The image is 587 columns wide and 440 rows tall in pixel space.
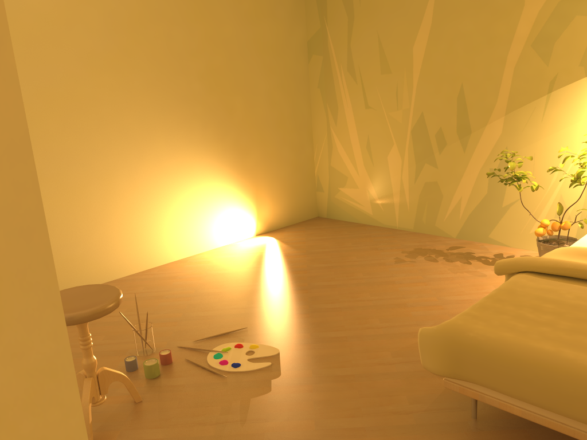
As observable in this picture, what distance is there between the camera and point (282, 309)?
10.4 feet

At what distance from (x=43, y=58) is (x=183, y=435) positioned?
8.78ft

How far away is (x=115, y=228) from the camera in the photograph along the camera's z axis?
3904 millimetres

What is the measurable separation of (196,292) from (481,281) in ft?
6.38

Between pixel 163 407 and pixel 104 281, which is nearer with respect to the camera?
pixel 163 407

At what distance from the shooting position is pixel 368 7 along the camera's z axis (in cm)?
449

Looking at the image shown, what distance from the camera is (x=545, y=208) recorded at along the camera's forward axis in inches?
149

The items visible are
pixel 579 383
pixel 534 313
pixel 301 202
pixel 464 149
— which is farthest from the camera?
pixel 301 202

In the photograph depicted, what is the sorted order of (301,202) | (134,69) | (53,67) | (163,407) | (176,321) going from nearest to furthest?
(163,407) → (176,321) → (53,67) → (134,69) → (301,202)

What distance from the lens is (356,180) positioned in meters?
5.01

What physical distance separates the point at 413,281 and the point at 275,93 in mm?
2362

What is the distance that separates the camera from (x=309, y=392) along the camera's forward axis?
7.44ft

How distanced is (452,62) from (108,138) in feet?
8.97

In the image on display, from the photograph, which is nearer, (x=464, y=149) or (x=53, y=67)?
(x=53, y=67)

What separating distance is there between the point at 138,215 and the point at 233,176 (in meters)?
0.98

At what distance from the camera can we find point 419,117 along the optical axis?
4.36 m

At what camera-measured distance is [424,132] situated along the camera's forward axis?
436 centimetres

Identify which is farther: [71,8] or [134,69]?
[134,69]

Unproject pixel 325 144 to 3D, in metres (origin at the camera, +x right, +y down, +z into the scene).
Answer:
(0.33, -0.78, 5.20)

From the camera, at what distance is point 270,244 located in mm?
4580

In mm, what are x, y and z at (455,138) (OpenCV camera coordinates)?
(1328, -670, 4169)

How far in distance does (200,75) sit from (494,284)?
2820 millimetres

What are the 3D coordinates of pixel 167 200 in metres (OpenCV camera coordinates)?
(-1.04, -0.16, 4.19)
